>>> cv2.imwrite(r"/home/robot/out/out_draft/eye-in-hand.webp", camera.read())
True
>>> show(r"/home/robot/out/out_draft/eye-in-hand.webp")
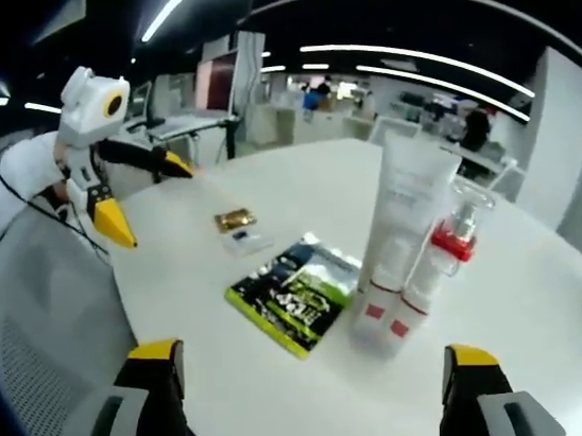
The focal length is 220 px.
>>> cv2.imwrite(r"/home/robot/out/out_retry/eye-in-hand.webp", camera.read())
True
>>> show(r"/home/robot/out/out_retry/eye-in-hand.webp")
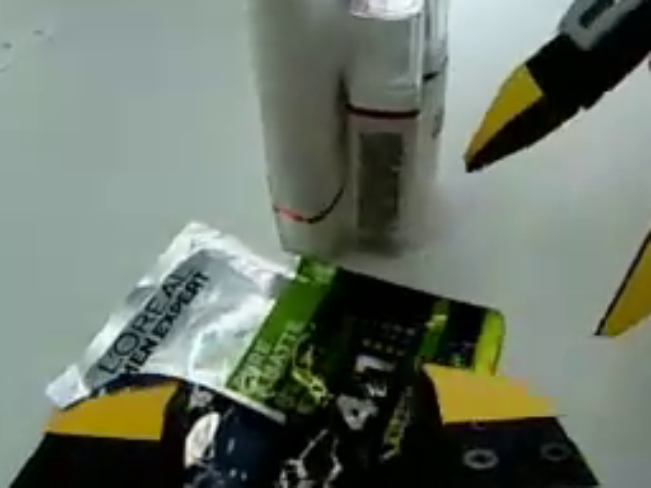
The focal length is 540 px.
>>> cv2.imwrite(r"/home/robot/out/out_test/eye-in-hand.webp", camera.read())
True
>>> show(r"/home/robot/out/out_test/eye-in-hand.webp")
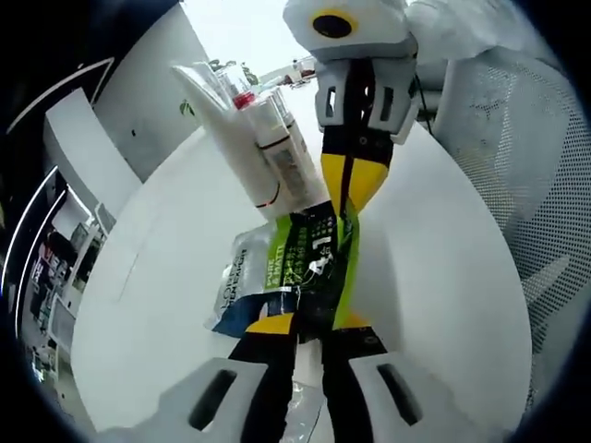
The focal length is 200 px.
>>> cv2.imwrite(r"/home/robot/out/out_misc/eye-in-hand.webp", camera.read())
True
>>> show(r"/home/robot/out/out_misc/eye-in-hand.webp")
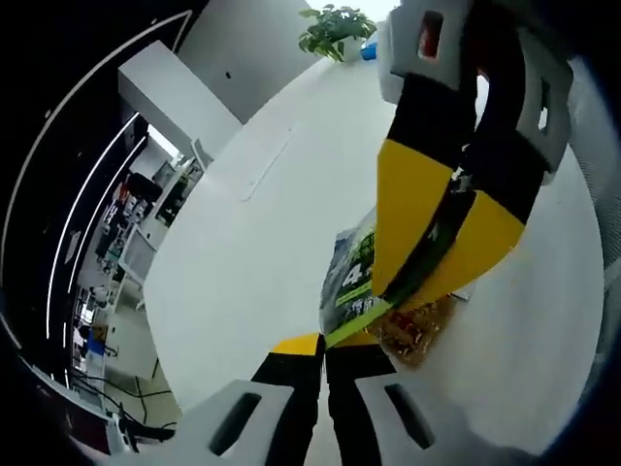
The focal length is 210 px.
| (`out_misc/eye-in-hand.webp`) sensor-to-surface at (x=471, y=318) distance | 11.7 cm |
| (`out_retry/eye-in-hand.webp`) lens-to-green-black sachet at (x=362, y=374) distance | 21.4 cm |
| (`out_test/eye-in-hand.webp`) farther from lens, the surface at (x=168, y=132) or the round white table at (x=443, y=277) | the surface at (x=168, y=132) |
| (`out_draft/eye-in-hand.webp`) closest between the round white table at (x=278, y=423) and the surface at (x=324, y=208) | the round white table at (x=278, y=423) |
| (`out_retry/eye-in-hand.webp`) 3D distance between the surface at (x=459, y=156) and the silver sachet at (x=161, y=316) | 18.7 cm |
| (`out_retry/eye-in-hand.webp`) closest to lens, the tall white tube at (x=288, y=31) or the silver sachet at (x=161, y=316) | the tall white tube |
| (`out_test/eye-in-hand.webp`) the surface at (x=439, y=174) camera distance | 17.1 cm |
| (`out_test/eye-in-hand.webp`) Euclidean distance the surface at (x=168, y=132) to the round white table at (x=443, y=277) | 342.0 cm |
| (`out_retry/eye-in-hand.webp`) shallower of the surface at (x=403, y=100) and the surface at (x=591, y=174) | the surface at (x=403, y=100) |
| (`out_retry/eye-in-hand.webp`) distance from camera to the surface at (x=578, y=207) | 27.4 cm |
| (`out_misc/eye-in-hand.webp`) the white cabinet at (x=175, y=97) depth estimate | 181.4 cm |
